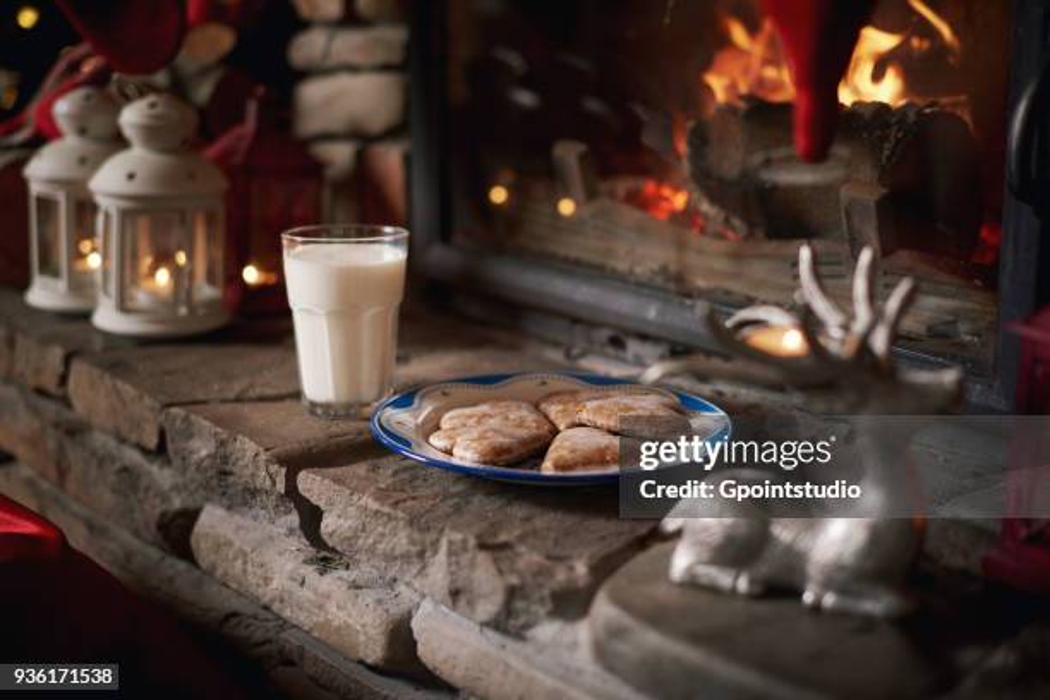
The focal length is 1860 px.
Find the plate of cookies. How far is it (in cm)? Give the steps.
Location: (536, 424)
Endpoints: (371, 428), (728, 417)
Size in pixels = √((728 − 371)² + (428 − 417)²) = 357 px
True size ≈ 25.5 cm
Distance from the camera = focal length × true size / size in pixels = 1860 × 25.5 / 357 = 132.9 cm
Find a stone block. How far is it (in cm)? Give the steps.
Location: (474, 536)
Endpoints: (299, 491), (615, 567)
Size in pixels = √((615 − 299)² + (567 − 491)²) = 325 px
True size ≈ 21.6 cm
Distance from the camera = focal length × true size / size in pixels = 1860 × 21.6 / 325 = 123.6 cm
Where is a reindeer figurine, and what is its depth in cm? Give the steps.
Location: (831, 386)
Endpoints: (793, 589), (865, 249)
Size in pixels = √((865 − 793)² + (589 − 249)²) = 348 px
True size ≈ 20.7 cm
Distance from the camera = focal length × true size / size in pixels = 1860 × 20.7 / 348 = 110.6 cm
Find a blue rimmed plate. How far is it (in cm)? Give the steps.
Location: (522, 386)
Endpoints: (371, 424), (724, 414)
Size in pixels = √((724 − 371)² + (424 − 414)²) = 353 px
True size ≈ 26.0 cm
Distance from the camera = focal length × true size / size in pixels = 1860 × 26.0 / 353 = 137.0 cm
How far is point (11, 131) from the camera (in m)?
1.928
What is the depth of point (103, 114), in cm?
175.5
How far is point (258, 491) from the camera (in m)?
1.397
